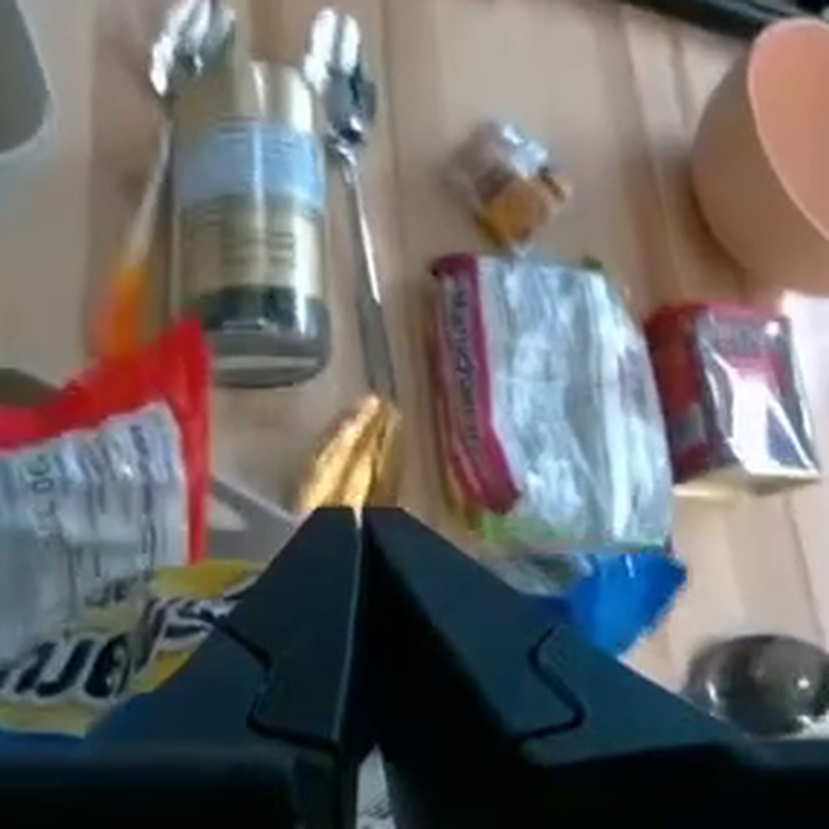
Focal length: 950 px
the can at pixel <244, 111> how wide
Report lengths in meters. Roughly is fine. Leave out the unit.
0.05
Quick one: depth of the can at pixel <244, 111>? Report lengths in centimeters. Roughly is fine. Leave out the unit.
35
